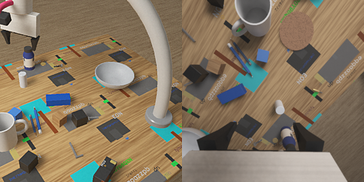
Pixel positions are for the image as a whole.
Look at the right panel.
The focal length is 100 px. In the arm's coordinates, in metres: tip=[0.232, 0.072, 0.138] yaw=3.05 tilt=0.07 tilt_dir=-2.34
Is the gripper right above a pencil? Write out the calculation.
Pencil: pixel (239, 59)
Spot straight below the gripper: (267, 88)
Gap right in the image ≈ -0.083 m
Gap up in the image ≈ 0.095 m
Image right, in the arm's axes = (cos(yaw), sin(yaw)) = (cos(3.05), sin(3.05)) = (-0.996, 0.091)
Image up, in the arm's axes = (-sin(yaw), cos(yaw)) = (-0.091, -0.996)
Move = gap right * image right + gap up * image up = -0.083 * (-0.996, 0.091) + 0.095 * (-0.091, -0.996) = (0.074, -0.102) m
New position = tip + move = (0.232, 0.072) + (0.074, -0.102) = (0.306, -0.030) m
Length of the move = sqrt(0.074^2 + (-0.102)^2) = 0.126 m
Lined up (within 0.02 m)? 0.126 >= 0.02, so no
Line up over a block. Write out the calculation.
Block: pixel (262, 55)
Spot straight below the gripper: (267, 88)
Gap right in the image ≈ -0.012 m
Gap up in the image ≈ 0.102 m
Image right, in the arm's axes = (cos(yaw), sin(yaw)) = (cos(3.05), sin(3.05)) = (-0.996, 0.091)
Image up, in the arm's axes = (-sin(yaw), cos(yaw)) = (-0.091, -0.996)
Move = gap right * image right + gap up * image up = -0.012 * (-0.996, 0.091) + 0.102 * (-0.091, -0.996) = (0.003, -0.103) m
New position = tip + move = (0.232, 0.072) + (0.003, -0.103) = (0.235, -0.031) m
Length of the move = sqrt(0.003^2 + (-0.103)^2) = 0.103 m
Lined up already (within 0.02 m)? 0.103 >= 0.02, so no
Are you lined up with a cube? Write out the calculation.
Cube: pixel (216, 66)
Spot straight below the gripper: (267, 88)
Gap right in the image ≈ -0.142 m
Gap up in the image ≈ 0.071 m
Image right, in the arm's axes = (cos(yaw), sin(yaw)) = (cos(3.05), sin(3.05)) = (-0.996, 0.091)
Image up, in the arm's axes = (-sin(yaw), cos(yaw)) = (-0.091, -0.996)
Move = gap right * image right + gap up * image up = -0.142 * (-0.996, 0.091) + 0.071 * (-0.091, -0.996) = (0.135, -0.084) m
New position = tip + move = (0.232, 0.072) + (0.135, -0.084) = (0.367, -0.012) m
Length of the move = sqrt(0.135^2 + (-0.084)^2) = 0.159 m
Lined up (within 0.02 m)? 0.159 >= 0.02, so no
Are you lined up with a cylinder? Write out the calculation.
Cylinder: pixel (279, 107)
Spot straight below the gripper: (267, 88)
Gap right in the image ≈ 0.035 m
Gap up in the image ≈ -0.041 m
Image right, in the arm's axes = (cos(yaw), sin(yaw)) = (cos(3.05), sin(3.05)) = (-0.996, 0.091)
Image up, in the arm's axes = (-sin(yaw), cos(yaw)) = (-0.091, -0.996)
Move = gap right * image right + gap up * image up = 0.035 * (-0.996, 0.091) + (-0.041) * (-0.091, -0.996) = (-0.031, 0.044) m
New position = tip + move = (0.232, 0.072) + (-0.031, 0.044) = (0.201, 0.116) m
Length of the move = sqrt((-0.031)^2 + 0.044^2) = 0.054 m
Lined up (within 0.02 m)? 0.054 >= 0.02, so no
